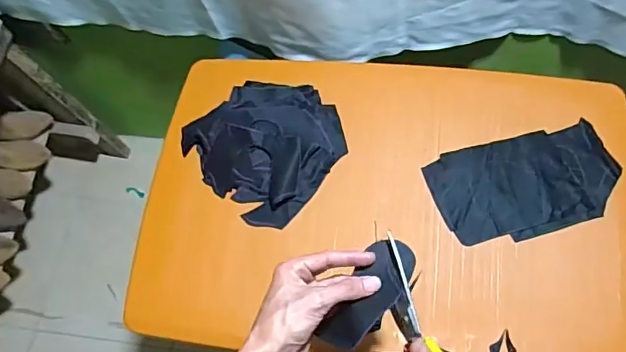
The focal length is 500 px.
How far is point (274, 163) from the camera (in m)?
0.767
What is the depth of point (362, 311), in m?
0.495
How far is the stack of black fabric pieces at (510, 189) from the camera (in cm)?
76.7
